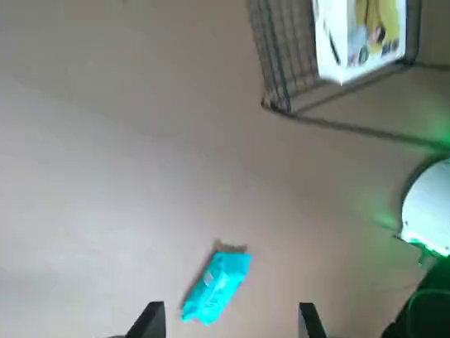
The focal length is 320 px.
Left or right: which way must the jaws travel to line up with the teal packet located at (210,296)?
In the photo, the teal packet located at (210,296) is found to the left of the gripper.

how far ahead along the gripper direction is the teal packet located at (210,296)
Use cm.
For the fingertips to be even with the teal packet located at (210,296), the arm must advance 27.2 cm.

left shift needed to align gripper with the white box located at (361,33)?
no

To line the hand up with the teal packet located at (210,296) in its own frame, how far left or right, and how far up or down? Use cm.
The in-plane displacement from the gripper axis to the teal packet located at (210,296) amounts to 4.8 cm left and 10.9 cm down.

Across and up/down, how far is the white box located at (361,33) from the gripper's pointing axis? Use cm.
In the gripper's own frame, pointing the fingers straight at the white box located at (361,33) calls for a shift of 11.9 cm right and 20.2 cm up.

